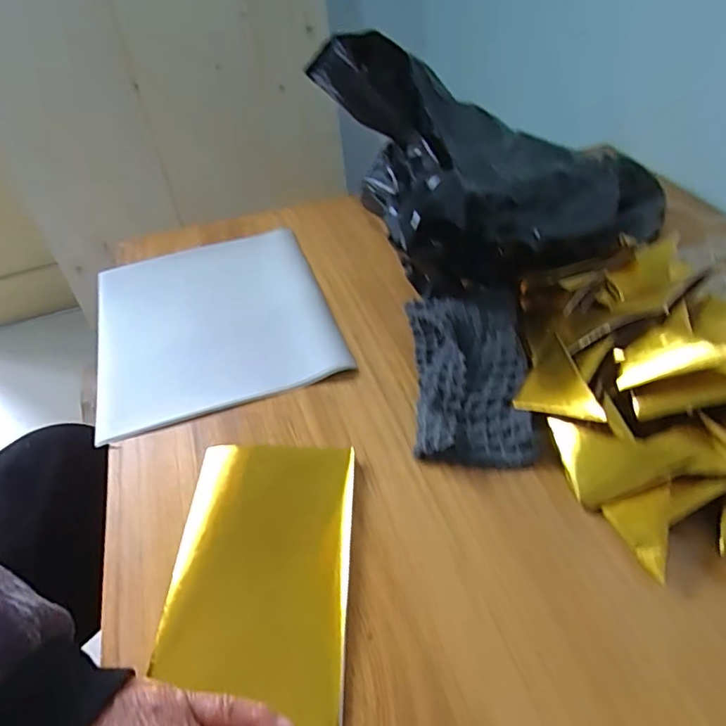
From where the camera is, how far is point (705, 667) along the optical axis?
0.273 metres

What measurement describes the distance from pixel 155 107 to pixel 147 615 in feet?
3.065

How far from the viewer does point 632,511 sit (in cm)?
32.6

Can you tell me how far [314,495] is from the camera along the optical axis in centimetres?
34.9

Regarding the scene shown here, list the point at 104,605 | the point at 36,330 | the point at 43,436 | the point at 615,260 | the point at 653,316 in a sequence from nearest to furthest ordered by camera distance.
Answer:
the point at 104,605 → the point at 653,316 → the point at 615,260 → the point at 43,436 → the point at 36,330

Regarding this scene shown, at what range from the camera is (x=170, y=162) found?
3.491ft

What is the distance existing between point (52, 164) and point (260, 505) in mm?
992

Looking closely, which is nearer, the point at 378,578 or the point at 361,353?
the point at 378,578

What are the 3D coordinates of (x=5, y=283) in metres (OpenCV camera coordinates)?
(-0.783, -0.175, 1.146)

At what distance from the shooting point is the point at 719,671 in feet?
0.891

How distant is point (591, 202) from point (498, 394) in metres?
0.214

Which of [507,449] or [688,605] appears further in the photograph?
[507,449]

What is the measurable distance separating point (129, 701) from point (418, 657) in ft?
0.486

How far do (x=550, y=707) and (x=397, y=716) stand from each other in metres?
0.078

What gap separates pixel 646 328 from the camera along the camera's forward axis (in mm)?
369

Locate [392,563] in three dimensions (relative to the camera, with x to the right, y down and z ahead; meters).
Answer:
(0.019, 0.125, 0.327)

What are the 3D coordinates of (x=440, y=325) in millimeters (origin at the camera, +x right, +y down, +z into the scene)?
(65, -32, 439)

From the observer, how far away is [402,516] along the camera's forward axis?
34.7 cm

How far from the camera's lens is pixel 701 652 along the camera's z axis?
0.914 feet

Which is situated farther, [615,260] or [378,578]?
[615,260]

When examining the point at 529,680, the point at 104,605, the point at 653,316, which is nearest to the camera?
the point at 529,680

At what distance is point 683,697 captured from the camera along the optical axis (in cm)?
26.4

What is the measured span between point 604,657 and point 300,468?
20.9 cm
